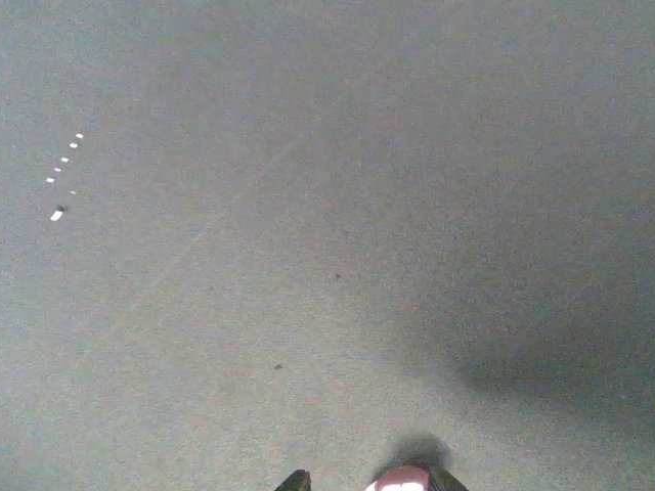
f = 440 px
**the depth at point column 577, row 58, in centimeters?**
14.5 centimetres

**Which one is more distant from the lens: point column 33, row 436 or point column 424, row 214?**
point column 33, row 436

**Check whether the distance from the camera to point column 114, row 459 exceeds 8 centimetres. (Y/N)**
Y

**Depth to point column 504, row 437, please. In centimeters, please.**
13.2 centimetres

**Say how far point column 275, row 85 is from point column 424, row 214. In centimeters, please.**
8.7 centimetres

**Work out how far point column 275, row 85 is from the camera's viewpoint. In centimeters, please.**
18.9 centimetres

